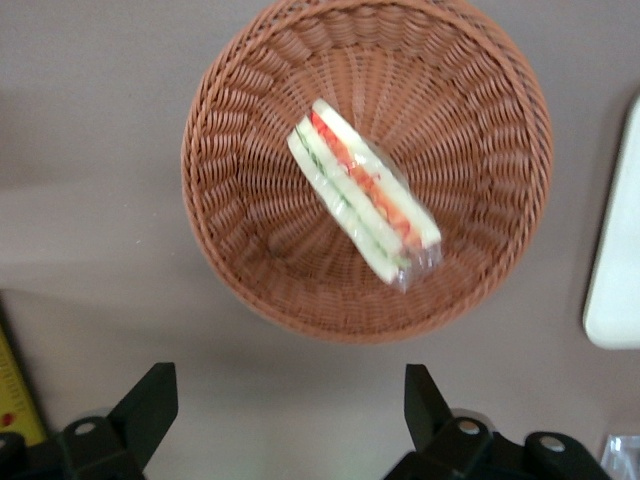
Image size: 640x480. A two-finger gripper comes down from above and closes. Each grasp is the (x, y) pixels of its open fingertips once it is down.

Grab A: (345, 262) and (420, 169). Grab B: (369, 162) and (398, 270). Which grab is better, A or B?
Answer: A

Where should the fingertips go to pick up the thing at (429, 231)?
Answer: [[336, 248], [427, 175]]

